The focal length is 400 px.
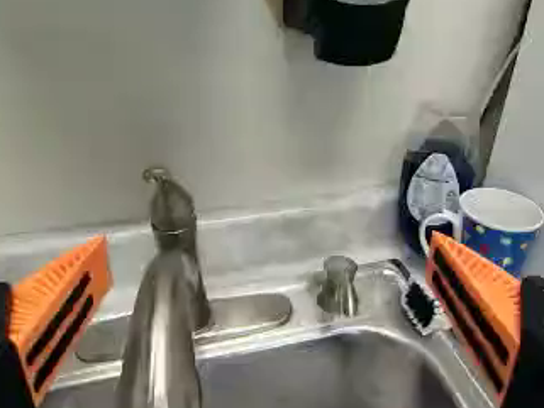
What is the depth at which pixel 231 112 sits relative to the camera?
498mm

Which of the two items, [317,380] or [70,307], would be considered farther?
[317,380]

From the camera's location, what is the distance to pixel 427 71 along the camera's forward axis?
1.736ft

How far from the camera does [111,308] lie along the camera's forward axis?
1.789ft

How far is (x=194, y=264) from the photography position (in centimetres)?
45.5

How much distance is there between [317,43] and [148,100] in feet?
0.687

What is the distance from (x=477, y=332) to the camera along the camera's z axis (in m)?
0.147

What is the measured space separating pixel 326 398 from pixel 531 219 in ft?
1.097

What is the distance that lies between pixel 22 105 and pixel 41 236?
17.3cm

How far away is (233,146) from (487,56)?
0.367 m

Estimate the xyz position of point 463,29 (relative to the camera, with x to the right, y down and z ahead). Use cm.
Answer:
(24.9, -22.7, 50.4)

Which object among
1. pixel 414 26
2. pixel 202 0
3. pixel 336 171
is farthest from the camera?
pixel 336 171

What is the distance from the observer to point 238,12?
433mm

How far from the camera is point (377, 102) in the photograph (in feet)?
1.769

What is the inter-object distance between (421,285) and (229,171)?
27.9 cm

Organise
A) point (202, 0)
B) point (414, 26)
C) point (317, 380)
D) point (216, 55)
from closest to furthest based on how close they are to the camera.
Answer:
1. point (202, 0)
2. point (216, 55)
3. point (414, 26)
4. point (317, 380)

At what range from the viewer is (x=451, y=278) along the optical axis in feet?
0.536

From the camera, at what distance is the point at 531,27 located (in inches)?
17.76

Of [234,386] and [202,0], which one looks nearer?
[202,0]

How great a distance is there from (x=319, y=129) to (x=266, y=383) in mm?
327

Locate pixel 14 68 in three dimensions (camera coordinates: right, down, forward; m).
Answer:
(-0.274, -0.144, 0.410)

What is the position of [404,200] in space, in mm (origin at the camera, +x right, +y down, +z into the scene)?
(186, -7, 579)
